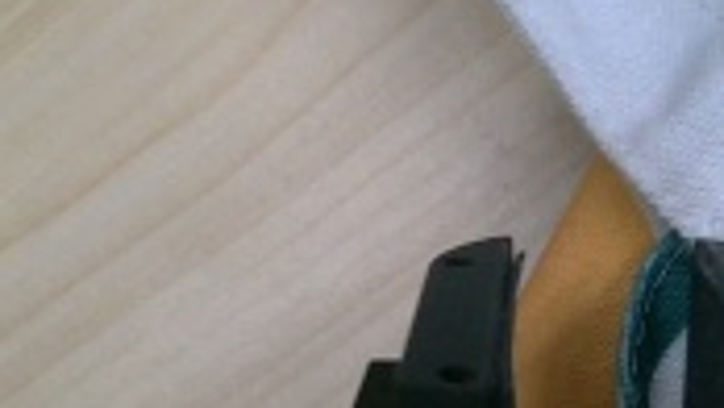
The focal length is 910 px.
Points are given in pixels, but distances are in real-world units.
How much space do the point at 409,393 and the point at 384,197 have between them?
0.286 ft

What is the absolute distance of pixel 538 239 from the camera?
0.505ft

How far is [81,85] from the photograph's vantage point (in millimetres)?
192

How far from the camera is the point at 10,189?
0.629ft

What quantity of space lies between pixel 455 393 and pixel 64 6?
0.14 m

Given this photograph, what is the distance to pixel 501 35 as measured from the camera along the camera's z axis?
6.48 inches

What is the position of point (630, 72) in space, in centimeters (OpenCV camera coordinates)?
(3.5, -1.7, 11.7)

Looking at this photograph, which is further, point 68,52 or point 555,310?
point 68,52

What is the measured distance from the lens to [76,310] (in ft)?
0.59

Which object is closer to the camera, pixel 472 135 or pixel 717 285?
pixel 717 285

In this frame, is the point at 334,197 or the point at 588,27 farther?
the point at 334,197

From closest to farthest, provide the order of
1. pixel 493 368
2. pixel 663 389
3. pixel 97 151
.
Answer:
pixel 493 368 → pixel 663 389 → pixel 97 151

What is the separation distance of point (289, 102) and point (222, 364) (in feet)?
0.16

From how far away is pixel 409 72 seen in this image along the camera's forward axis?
0.17m

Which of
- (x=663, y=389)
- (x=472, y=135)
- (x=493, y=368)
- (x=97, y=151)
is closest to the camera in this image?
(x=493, y=368)

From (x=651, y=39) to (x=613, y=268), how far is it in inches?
1.31

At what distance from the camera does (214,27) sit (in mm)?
184

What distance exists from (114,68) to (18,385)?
0.205 feet

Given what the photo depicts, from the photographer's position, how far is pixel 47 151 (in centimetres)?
19.1

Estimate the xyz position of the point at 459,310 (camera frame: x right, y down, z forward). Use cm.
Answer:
(1.0, 1.1, 9.4)

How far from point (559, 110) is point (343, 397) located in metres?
0.06

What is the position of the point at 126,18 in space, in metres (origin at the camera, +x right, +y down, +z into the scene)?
(-0.043, -0.035, 0.191)

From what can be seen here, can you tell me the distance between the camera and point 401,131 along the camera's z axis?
0.548 feet
